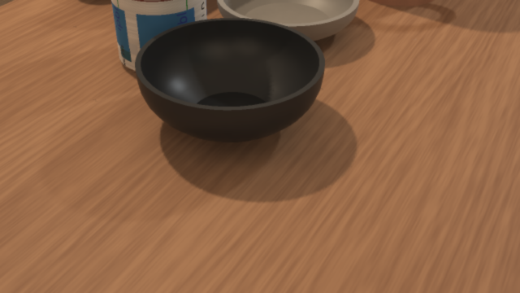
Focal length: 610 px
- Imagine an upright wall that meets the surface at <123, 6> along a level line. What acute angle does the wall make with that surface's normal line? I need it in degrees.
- 90 deg.
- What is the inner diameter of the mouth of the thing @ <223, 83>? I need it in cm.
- 11 centimeters.
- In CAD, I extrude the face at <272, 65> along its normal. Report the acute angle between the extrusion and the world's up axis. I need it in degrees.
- 49 deg.
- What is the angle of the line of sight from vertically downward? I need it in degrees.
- 53 deg.
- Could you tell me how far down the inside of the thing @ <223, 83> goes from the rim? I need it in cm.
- 4 centimeters.
